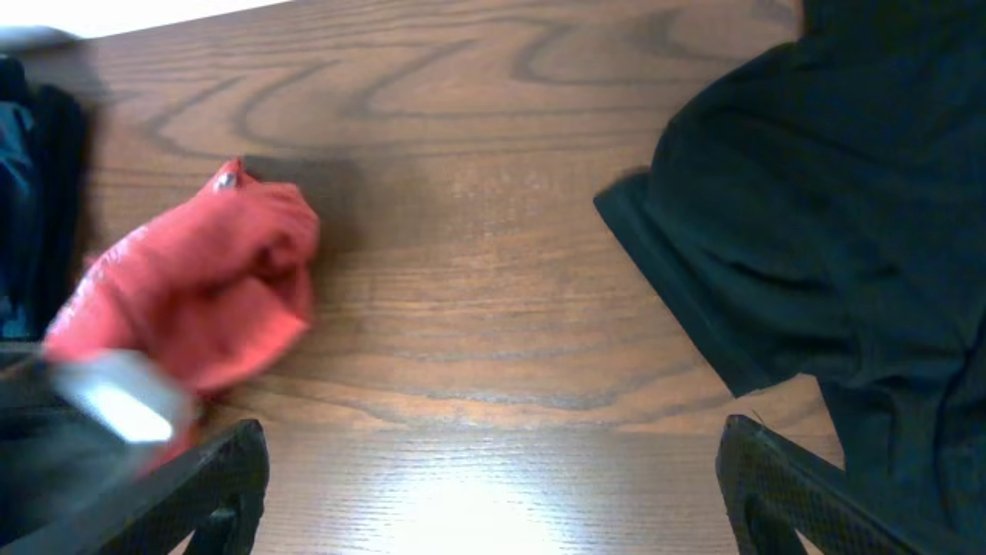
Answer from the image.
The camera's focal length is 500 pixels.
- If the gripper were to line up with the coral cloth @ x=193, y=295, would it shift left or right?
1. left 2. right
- 1.
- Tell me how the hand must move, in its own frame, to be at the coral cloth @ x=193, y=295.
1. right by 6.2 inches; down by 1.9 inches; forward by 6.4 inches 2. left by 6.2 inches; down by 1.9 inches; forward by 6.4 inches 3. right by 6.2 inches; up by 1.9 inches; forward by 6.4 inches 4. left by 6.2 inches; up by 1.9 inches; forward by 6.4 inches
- 2.
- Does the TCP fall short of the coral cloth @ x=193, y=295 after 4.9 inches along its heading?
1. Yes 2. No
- 1.
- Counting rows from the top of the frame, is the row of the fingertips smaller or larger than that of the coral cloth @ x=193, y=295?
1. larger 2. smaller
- 1.
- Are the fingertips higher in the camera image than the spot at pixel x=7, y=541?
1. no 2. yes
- 2.
